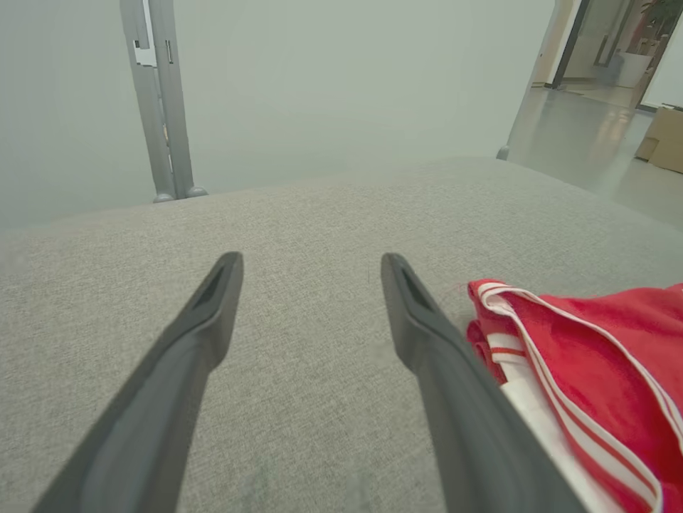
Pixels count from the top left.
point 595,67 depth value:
3.80 m
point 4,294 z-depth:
0.22 m
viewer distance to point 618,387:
0.20 m
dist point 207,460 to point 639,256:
0.43 m
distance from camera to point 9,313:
0.21 m
